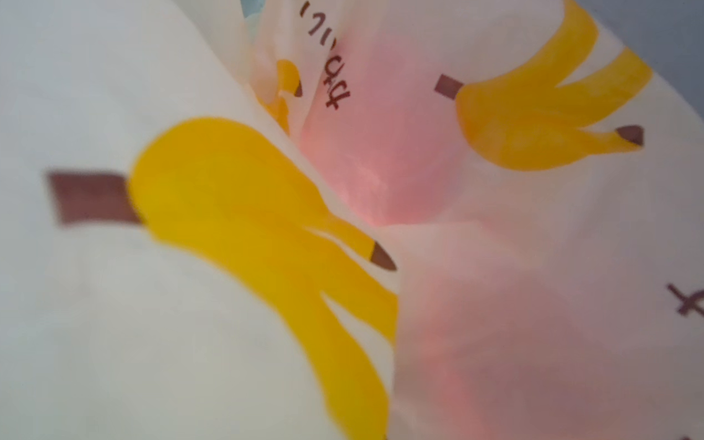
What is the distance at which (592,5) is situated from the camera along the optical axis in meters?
0.136

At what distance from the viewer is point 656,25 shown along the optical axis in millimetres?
126

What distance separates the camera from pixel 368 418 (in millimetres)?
81

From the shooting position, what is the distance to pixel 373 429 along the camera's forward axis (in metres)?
0.078

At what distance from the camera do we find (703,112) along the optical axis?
0.403 ft

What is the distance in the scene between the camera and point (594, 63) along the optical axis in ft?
0.449

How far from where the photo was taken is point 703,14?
11.9 cm

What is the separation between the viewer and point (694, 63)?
0.400ft
